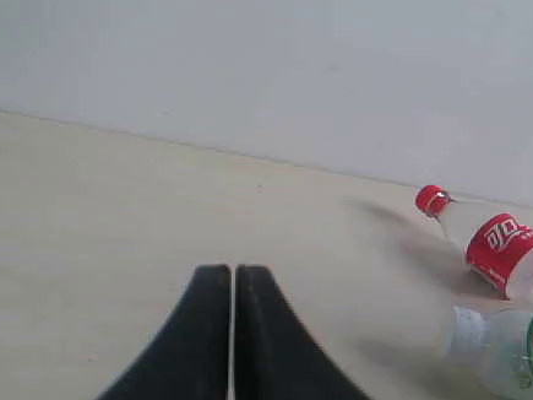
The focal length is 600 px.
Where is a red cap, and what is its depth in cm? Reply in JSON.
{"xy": [433, 199], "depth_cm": 61.5}
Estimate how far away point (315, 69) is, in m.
0.661
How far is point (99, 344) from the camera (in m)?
0.397
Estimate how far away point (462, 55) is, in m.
0.657
